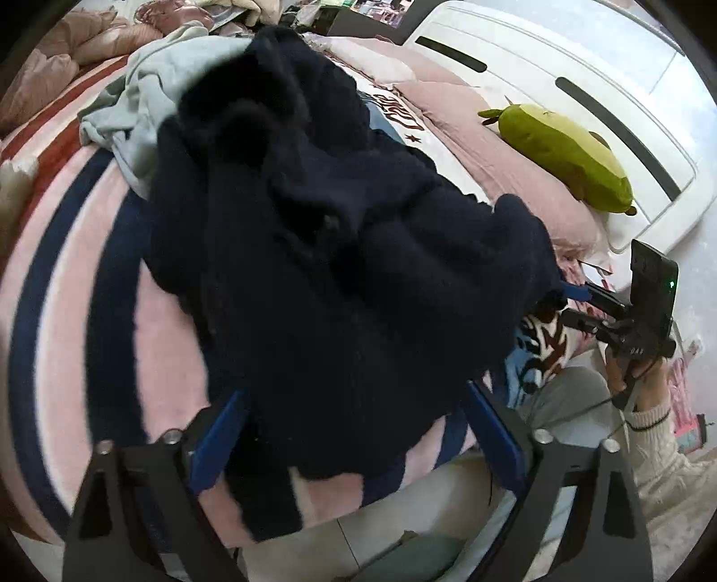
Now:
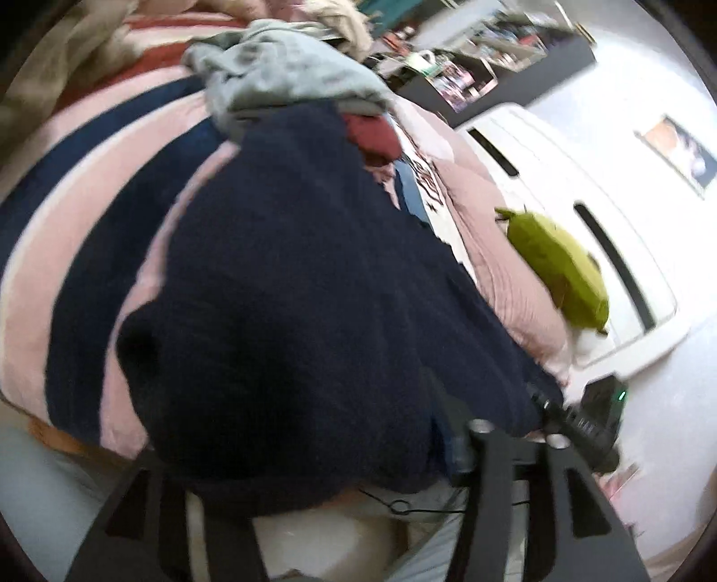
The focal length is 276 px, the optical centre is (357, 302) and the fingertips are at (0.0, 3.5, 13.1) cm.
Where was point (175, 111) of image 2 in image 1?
[95, 205]
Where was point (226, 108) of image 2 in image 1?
[137, 173]
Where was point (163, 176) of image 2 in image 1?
[111, 299]
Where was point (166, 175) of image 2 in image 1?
[114, 296]
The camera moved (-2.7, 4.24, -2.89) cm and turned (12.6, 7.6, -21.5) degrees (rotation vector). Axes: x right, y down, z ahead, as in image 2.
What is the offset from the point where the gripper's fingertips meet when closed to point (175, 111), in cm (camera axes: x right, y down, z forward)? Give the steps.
In image 1: (95, 205)
Lens distortion: too large to triangulate
Depth: about 14.6 cm
Right of the camera: about -14.9 cm
Down from the camera: about -15.7 cm
From the fingertips = (right, down, depth) - fingertips = (-14.9, -15.7, 14.6) - (0.0, 3.5, 13.1) = (-14.9, -19.2, 1.5) cm
Between the fingers? no
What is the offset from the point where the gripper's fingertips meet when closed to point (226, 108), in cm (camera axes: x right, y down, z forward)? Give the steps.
In image 1: (137, 173)
Lens distortion: too large to triangulate
Depth: about 16.8 cm
Right of the camera: about -10.9 cm
Down from the camera: about -16.2 cm
From the fingertips = (right, down, depth) - fingertips = (-10.9, -16.2, 16.8) - (0.0, 3.5, 13.1) = (-10.9, -19.7, 3.7) cm
Between the fingers? no
